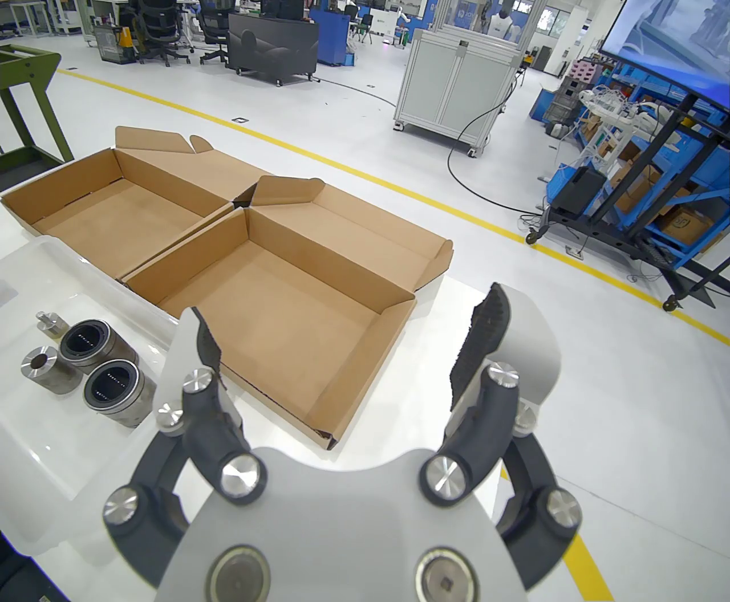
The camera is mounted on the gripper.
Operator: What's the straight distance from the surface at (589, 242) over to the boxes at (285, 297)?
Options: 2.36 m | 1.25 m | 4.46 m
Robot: 2.36 m
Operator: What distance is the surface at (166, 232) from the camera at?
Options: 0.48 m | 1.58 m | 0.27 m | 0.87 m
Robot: 0.48 m
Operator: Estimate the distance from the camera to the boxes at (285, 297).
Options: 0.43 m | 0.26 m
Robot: 0.43 m
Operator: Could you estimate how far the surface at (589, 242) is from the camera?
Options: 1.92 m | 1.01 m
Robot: 1.92 m
